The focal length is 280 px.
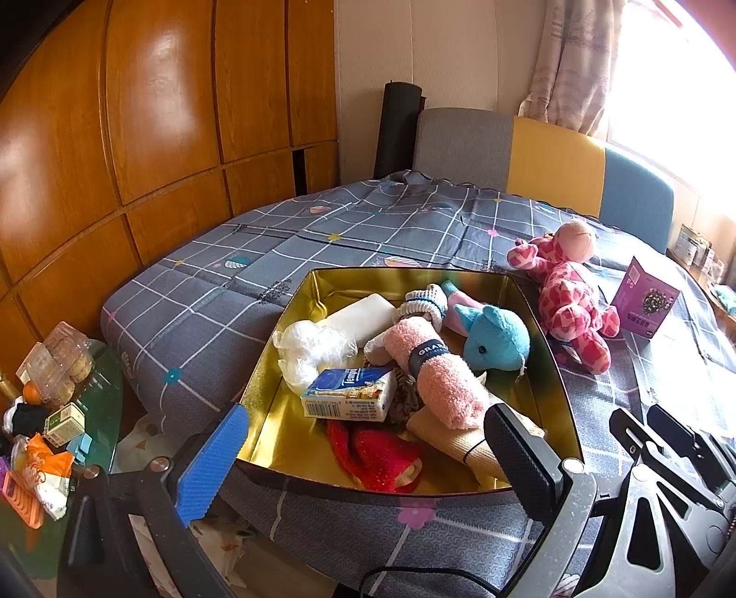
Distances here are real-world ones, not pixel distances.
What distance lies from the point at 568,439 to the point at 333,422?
0.200m

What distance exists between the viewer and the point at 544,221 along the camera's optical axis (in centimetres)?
63.0

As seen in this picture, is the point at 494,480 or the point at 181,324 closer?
the point at 494,480

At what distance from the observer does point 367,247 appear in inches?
21.00

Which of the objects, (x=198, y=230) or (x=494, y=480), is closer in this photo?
(x=494, y=480)

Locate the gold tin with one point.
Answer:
[294,318]

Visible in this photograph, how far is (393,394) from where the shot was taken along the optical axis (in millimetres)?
242

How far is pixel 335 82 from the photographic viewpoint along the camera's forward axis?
1063 mm

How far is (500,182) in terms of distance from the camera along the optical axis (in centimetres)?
84.8

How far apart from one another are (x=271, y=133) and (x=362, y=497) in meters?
1.171

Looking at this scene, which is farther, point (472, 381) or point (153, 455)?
point (153, 455)

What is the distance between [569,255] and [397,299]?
0.293 m

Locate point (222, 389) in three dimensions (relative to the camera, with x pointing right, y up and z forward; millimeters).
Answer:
(-160, -76, 281)

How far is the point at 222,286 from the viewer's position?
0.449 metres

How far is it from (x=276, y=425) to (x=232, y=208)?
2.909 feet

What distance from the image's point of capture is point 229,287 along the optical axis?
445mm

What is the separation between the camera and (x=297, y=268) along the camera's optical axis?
0.487 m

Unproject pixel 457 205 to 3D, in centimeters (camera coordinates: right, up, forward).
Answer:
(26.3, 33.0, 73.3)
